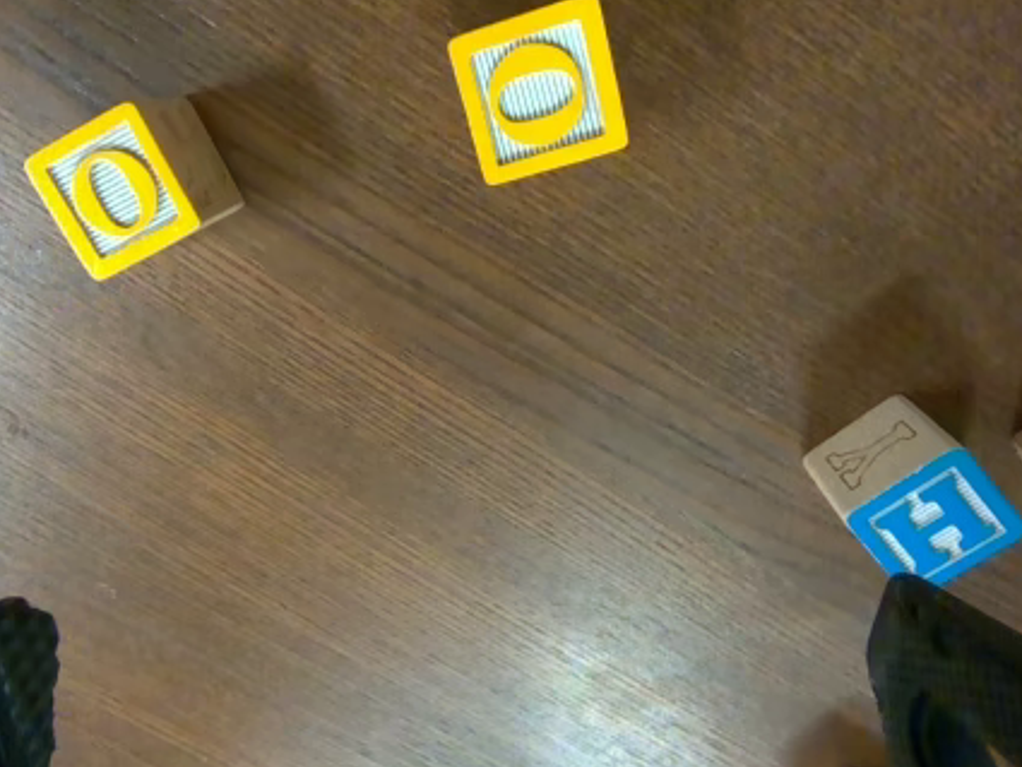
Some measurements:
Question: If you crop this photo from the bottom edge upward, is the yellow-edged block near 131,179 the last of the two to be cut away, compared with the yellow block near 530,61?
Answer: no

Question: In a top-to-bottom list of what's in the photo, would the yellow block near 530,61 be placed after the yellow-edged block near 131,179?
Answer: no

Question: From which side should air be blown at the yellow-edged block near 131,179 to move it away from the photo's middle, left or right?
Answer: right

